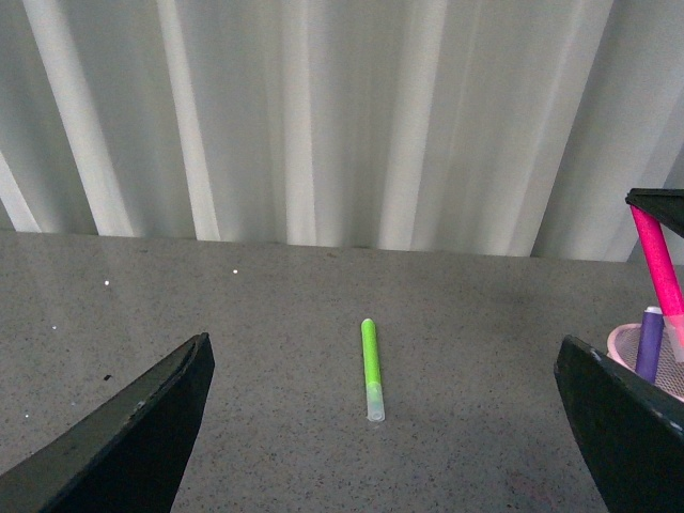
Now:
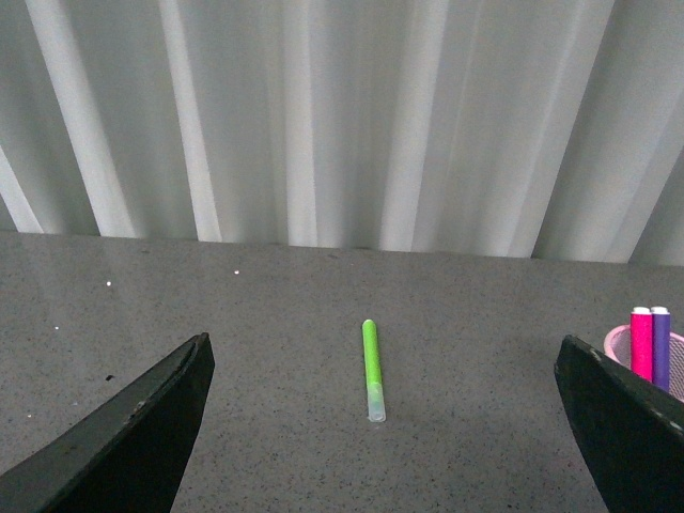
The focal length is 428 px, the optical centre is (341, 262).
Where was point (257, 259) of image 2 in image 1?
[255, 258]
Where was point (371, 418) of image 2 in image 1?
[370, 418]
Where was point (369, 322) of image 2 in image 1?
[368, 321]
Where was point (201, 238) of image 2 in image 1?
[199, 237]
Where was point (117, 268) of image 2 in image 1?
[115, 268]
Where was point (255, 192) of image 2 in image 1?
[254, 192]
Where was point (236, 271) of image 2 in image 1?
[235, 271]
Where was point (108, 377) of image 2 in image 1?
[106, 377]
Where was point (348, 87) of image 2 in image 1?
[347, 85]
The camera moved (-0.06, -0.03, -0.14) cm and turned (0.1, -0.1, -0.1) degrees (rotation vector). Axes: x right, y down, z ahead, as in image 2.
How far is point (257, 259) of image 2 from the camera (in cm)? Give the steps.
Match in image 1: (255, 258)
Lens distortion: small
Without the rotation = (255, 258) rotated by (-0.1, 0.1, 0.1) degrees = (256, 259)
Parallax in x = 256 - 257 = -1 px, too small to triangulate
Depth ≈ 64.5 cm
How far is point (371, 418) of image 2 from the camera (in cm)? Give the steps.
Match in image 1: (370, 418)
Lens distortion: small
Without the rotation = (370, 418) rotated by (-0.1, 0.1, 0.1) degrees = (370, 419)
Parallax in x = 370 - 371 = -1 px, too small to triangulate
Depth ≈ 40.3 cm
